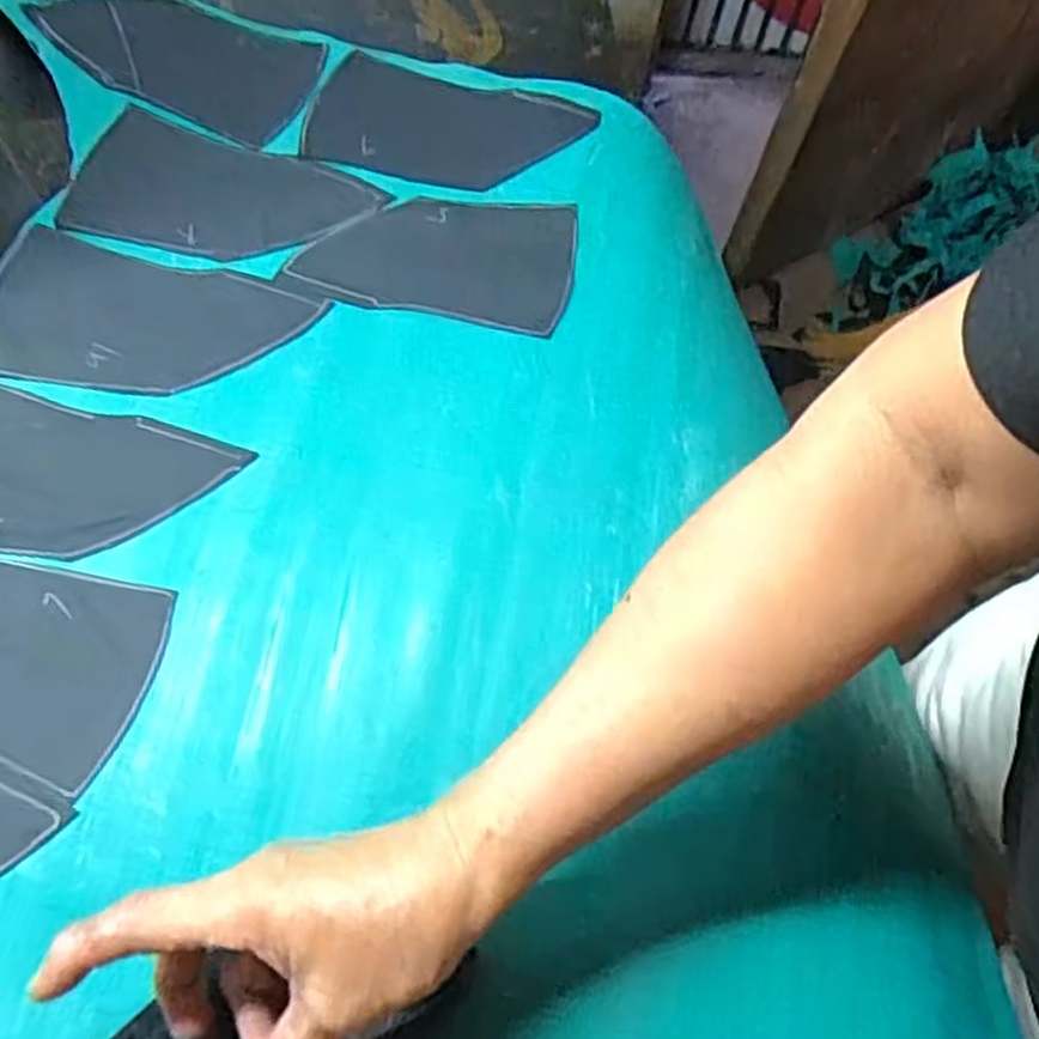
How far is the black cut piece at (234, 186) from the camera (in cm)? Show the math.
Edge pixels: (109, 127), (374, 209)
Physical span ~ 16.7 cm
Span in the image = sqrt((374 - 109)**2 + (209 - 127)**2) = 277 px
Focal length ~ 920 px
Distance = focal length * physical span / span in the image = 920 * 16.7 / 277 = 55.5 cm
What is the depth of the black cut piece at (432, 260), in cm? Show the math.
Edge pixels: (288, 264), (571, 285)
Physical span ~ 16.6 cm
Span in the image = sqrt((571 - 288)**2 + (285 - 264)**2) = 284 px
Distance = focal length * physical span / span in the image = 920 * 16.6 / 284 = 53.8 cm
